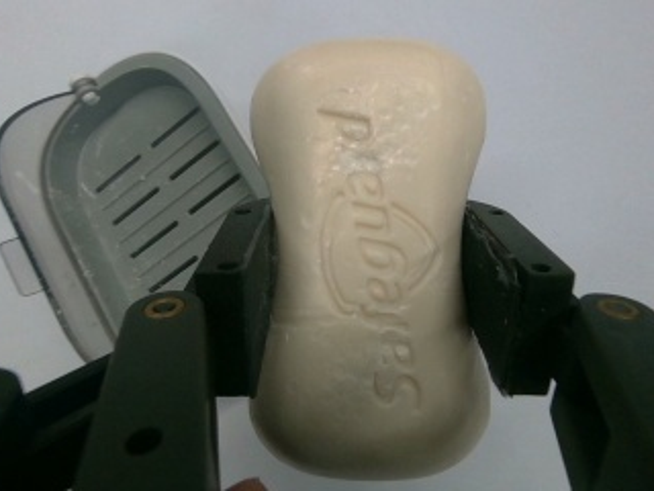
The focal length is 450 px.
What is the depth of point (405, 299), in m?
0.078
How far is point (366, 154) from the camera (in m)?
0.078
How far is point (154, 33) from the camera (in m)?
0.223
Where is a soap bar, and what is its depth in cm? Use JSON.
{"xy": [368, 406], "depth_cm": 7.6}
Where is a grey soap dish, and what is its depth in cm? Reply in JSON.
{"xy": [127, 168], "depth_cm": 17.9}
